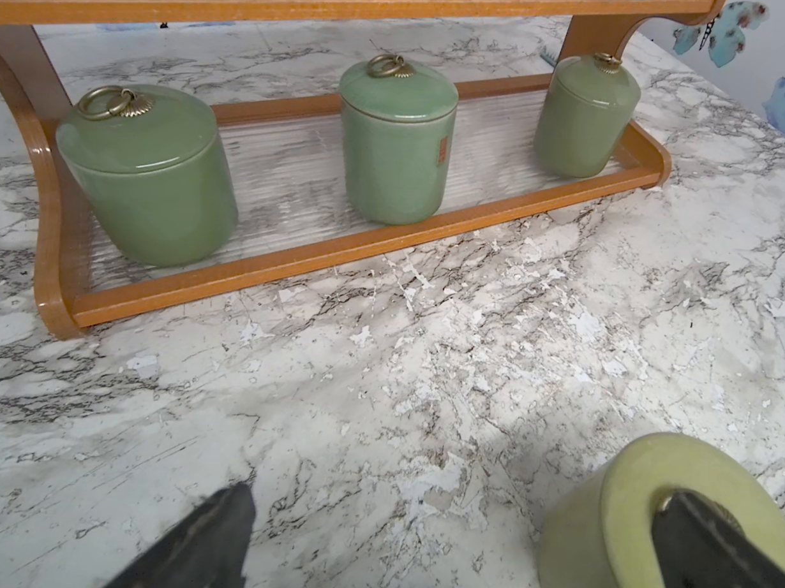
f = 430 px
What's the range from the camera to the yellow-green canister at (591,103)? Its depth is about 34.9 cm.
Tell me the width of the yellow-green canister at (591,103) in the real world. Somewhere near 7.1 cm.
